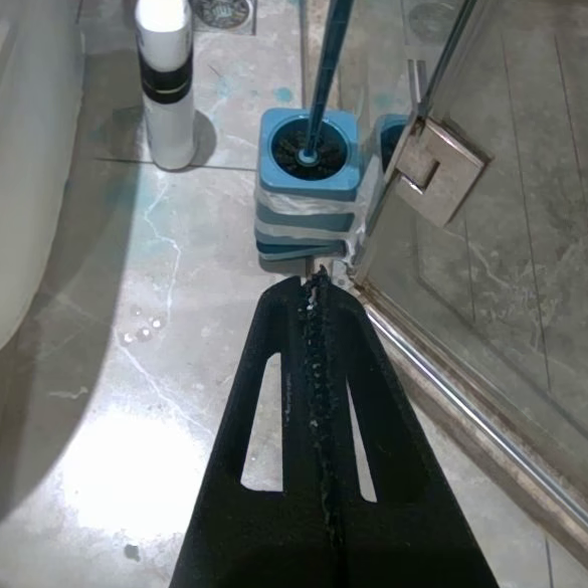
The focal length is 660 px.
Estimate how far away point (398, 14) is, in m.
0.451
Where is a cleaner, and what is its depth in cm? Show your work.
Position in the image: (165, 71)
Edge pixels: (139, 71), (193, 68)
Size in pixels = sqrt((193 - 139)^2 + (71 - 68)^2) = 54 px
Actual size ≈ 5.6 cm
Distance from the camera = focal length * actual size / size in pixels = 660 * 5.6 / 54 = 68.4 cm
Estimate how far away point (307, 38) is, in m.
0.908
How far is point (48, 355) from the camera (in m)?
0.734
